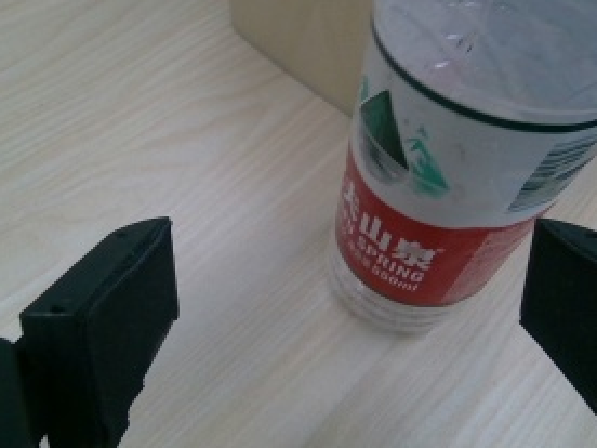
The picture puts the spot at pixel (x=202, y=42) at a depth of 283 millimeters.
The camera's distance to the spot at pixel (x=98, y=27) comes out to 284 millimeters.
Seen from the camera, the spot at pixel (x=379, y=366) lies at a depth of 187 millimeters.
